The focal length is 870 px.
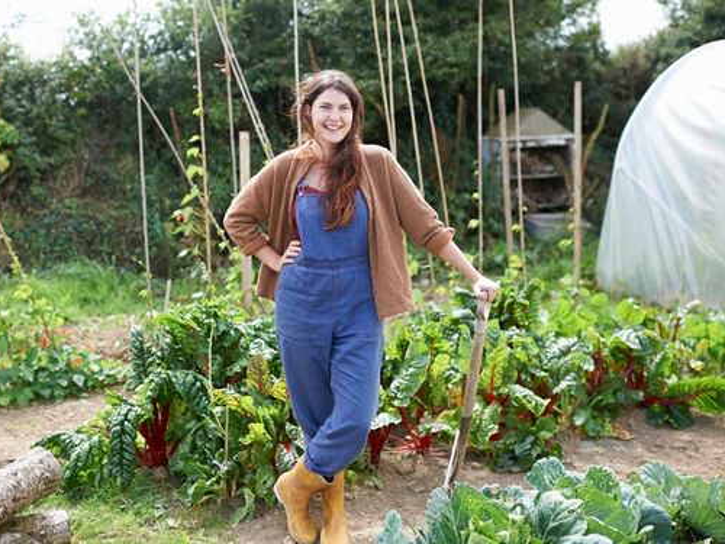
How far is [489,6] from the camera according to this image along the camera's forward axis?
392 inches

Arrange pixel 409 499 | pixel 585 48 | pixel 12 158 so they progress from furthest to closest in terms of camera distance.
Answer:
pixel 585 48 → pixel 12 158 → pixel 409 499

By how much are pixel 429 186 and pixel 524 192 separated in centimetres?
122

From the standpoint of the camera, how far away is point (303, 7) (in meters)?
9.85

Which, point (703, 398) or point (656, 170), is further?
point (656, 170)

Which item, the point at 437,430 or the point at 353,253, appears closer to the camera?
the point at 353,253

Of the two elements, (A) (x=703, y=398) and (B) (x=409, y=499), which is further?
(A) (x=703, y=398)

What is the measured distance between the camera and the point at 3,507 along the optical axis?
2.80 metres

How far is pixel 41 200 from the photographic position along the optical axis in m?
8.93

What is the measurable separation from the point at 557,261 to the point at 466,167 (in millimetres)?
2075

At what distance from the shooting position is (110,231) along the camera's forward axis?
881 cm

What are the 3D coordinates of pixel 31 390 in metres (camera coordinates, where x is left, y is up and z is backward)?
(1.83, -0.66, -4.73)

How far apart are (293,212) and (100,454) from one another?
56.3 inches

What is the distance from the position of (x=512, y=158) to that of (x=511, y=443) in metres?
7.10

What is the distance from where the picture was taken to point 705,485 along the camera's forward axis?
2.83m

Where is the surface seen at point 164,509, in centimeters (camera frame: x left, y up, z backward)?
(77, -92, -334)

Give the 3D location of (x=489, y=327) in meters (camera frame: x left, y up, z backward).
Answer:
(-0.59, -0.26, -4.07)

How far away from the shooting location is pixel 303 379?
2.81m

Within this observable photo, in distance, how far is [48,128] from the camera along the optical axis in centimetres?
910

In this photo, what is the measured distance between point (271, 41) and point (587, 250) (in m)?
4.11

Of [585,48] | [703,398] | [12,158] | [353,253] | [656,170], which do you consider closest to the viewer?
[353,253]

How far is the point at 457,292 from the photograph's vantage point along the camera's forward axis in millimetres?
4510

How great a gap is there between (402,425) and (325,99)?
6.00ft
